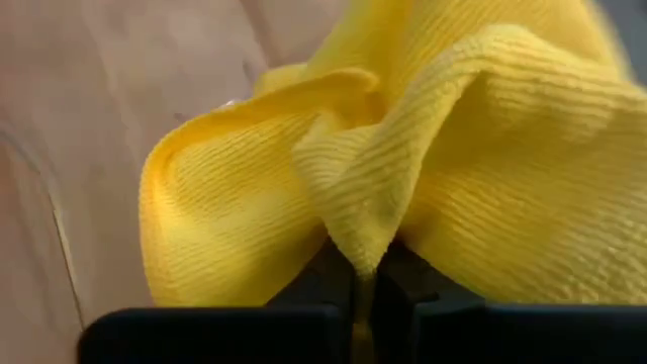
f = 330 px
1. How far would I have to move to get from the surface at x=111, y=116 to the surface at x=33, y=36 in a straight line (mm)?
About 77 millimeters
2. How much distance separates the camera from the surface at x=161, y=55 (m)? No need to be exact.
About 0.19 meters
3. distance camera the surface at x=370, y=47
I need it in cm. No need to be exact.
About 10 centimeters
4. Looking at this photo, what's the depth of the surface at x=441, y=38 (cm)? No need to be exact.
About 9 centimeters
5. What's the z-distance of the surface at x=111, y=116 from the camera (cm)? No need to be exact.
About 18 centimeters
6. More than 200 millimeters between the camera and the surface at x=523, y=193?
No
